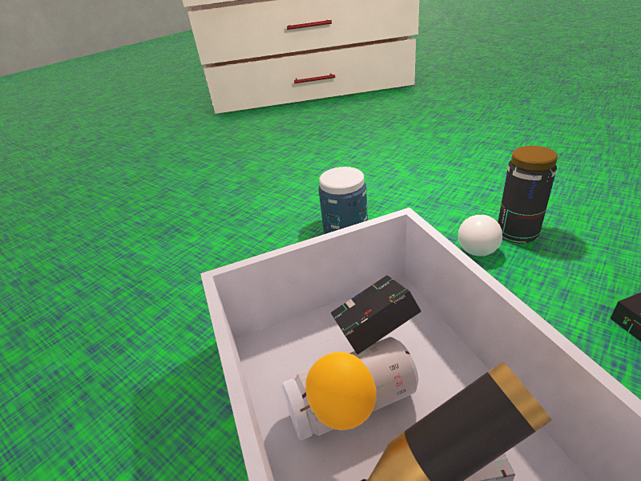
How far into the scene is the box at (x=375, y=313), counting from the camera? Tell me briefly.
Answer:
43.8 cm or so.
Estimate the real-world distance between point (x=550, y=63) and the ball at (x=480, y=235). Tell me briefly.
Answer:
~125.8 cm
Let me know the depth of the ball at (x=480, y=235). Tell me briefly.
Answer:
Looks like 61.3 cm.
